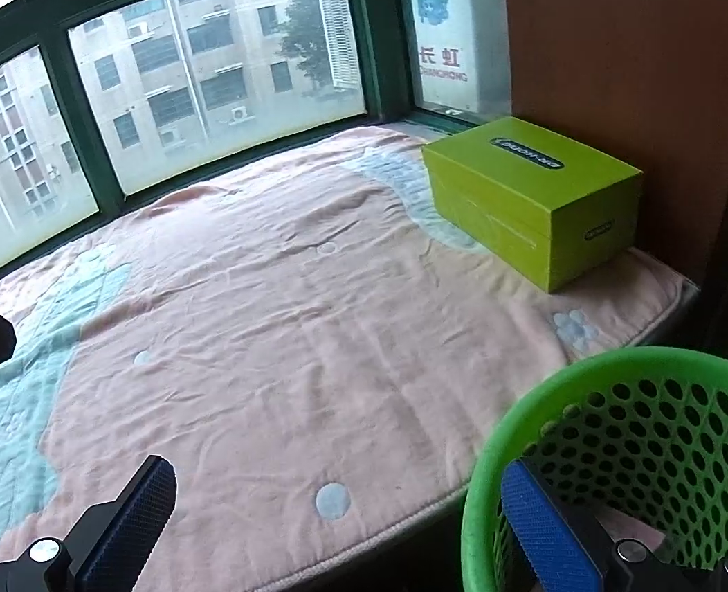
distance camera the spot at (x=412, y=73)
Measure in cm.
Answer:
86.9 centimetres
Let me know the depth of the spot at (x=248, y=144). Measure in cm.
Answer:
83.6 centimetres
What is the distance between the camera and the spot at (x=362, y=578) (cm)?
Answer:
21.3 centimetres
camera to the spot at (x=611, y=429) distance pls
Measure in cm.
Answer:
28.2 centimetres
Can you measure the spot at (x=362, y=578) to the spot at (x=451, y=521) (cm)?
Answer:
6.5 centimetres
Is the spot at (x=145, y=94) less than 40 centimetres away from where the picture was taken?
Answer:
No
